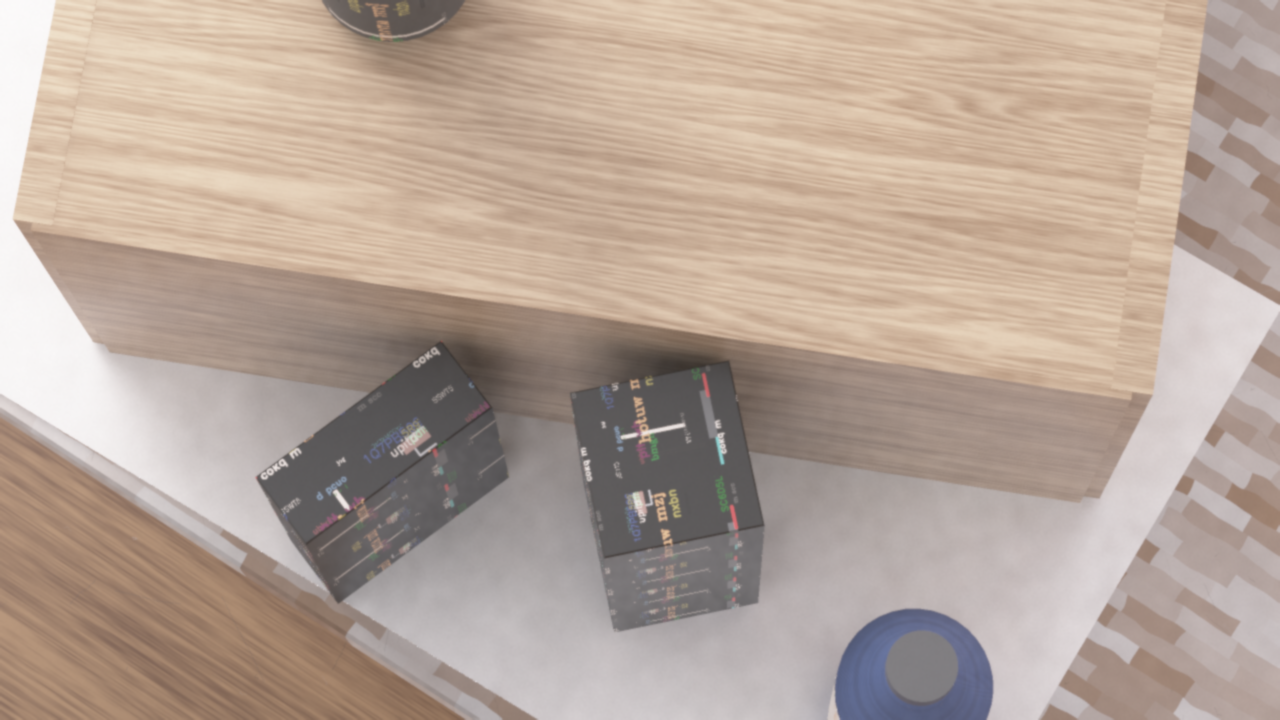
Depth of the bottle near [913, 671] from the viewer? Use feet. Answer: ~5.8 feet
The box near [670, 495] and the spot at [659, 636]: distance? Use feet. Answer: ~0.7 feet
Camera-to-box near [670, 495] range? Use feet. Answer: ~5.8 feet
